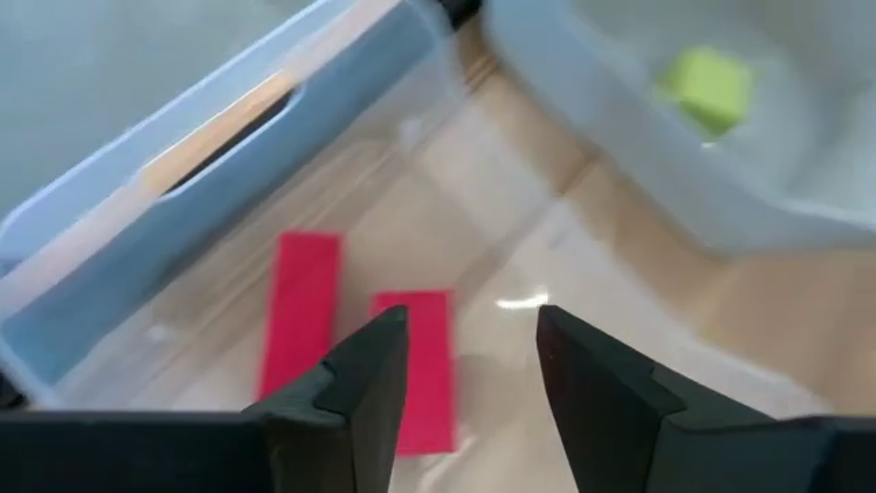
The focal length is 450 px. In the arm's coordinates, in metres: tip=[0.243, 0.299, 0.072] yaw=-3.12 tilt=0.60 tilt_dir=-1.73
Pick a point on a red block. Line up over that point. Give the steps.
Red block: pixel (430, 412)
Going straight down, the gripper lands at: (447, 339)
Gap right in the image ≈ -0.007 m
Gap up in the image ≈ -0.028 m
Image right, in the arm's axes = (cos(yaw), sin(yaw)) = (cos(-3.12), sin(-3.12)) = (-1.000, -0.022)
Image up, in the arm's axes = (-sin(yaw), cos(yaw)) = (0.022, -1.000)
Move = gap right × image right + gap up × image up = -0.007 × (-1.000, -0.022) + (-0.028) × (0.022, -1.000) = (0.006, 0.028) m
New position = tip + move = (0.243, 0.299) + (0.006, 0.028) = (0.249, 0.327) m
Length of the move = √(0.006² + 0.028²) = 0.029 m
Already lined up (within 0.02 m)? 0.029 ≥ 0.02, so no
